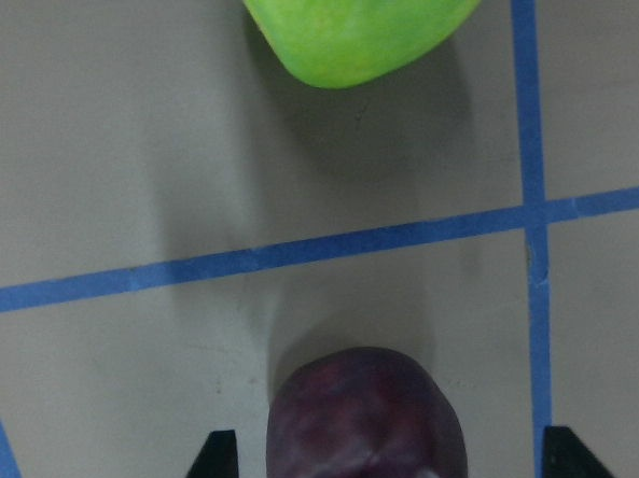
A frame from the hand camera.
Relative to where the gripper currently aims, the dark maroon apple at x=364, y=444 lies 0.7 cm left and 0.0 cm down.
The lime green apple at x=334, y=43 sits 12.9 cm from the camera.
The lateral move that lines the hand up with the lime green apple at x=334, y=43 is 1.6 cm left.
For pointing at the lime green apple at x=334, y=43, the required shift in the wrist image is up.
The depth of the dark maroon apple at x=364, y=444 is 15.8 cm.
